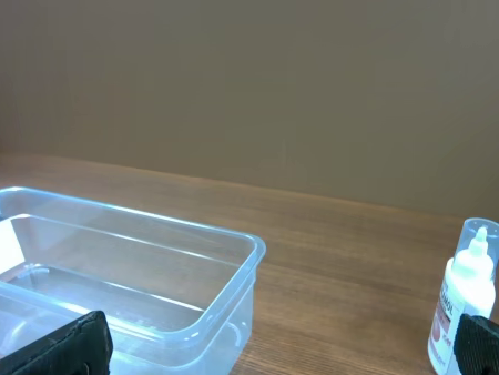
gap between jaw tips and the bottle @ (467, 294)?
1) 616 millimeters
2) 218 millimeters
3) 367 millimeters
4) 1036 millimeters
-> 2
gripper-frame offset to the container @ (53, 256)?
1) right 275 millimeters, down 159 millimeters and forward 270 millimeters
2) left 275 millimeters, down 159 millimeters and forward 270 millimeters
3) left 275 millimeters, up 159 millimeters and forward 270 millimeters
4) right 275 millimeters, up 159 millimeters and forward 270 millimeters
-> 2
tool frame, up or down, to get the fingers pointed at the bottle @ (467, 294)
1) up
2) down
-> 2
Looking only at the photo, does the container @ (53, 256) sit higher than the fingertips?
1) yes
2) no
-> 1
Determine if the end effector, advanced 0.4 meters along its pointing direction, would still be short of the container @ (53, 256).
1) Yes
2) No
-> 2
